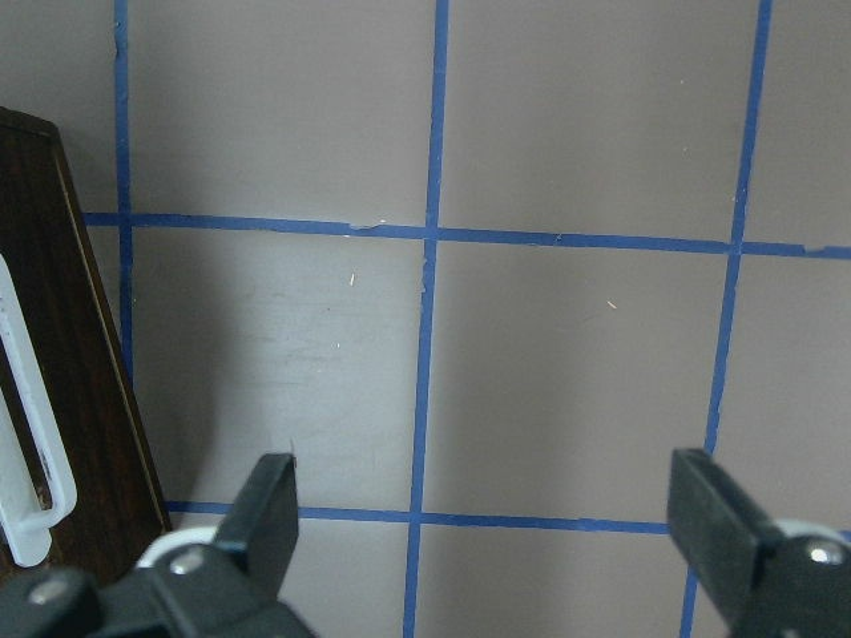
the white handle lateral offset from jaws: 24 centimeters to the left
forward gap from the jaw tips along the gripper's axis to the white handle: 16 centimeters
